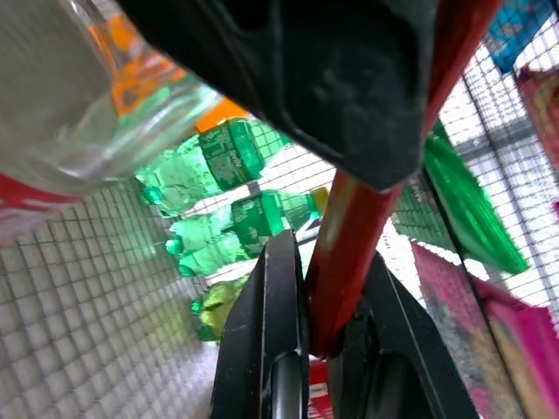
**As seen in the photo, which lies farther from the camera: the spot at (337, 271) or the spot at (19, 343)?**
spot at (19, 343)

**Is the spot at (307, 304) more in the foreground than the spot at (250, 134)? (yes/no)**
Yes

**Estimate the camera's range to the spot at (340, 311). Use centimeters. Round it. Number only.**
6

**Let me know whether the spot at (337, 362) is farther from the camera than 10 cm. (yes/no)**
No

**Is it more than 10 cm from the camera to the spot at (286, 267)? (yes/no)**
No

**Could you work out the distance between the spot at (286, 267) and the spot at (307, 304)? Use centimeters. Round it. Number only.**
1

